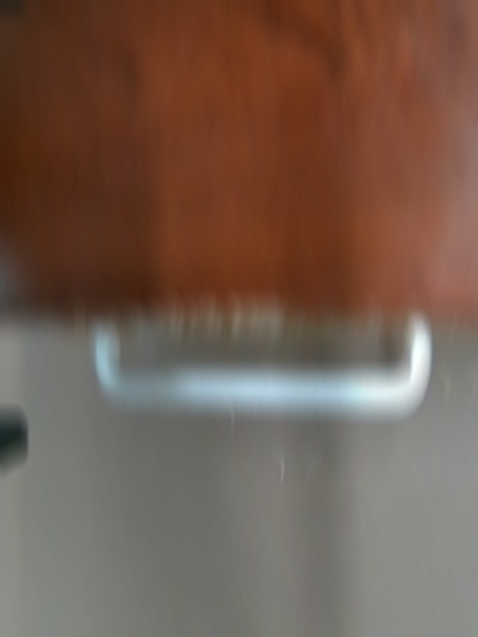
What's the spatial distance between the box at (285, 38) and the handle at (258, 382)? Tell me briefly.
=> About 27.2 centimeters apart.
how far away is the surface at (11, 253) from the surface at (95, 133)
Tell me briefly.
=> Around 6.6 centimeters, point to point.
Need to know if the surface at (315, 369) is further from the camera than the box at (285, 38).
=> yes
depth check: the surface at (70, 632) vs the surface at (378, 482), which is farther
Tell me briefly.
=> The surface at (70, 632) is further.
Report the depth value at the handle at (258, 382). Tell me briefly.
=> That's 49.0 centimeters.
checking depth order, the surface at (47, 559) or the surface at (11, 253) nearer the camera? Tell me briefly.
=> The surface at (11, 253), by the look of it.
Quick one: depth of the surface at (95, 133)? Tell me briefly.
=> I'd say 29.8 centimeters.
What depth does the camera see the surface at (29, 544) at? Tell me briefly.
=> Maybe 55.5 centimeters.
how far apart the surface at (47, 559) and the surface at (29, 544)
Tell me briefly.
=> Looks like 1.9 centimeters.
